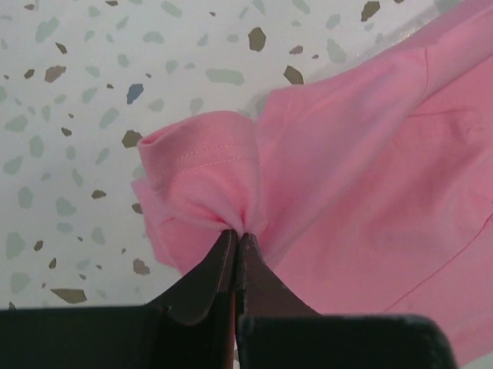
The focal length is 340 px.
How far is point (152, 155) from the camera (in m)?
0.151
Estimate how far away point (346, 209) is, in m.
0.268
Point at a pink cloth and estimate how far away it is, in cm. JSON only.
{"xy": [379, 177], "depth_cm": 26.7}
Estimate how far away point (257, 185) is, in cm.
15.4
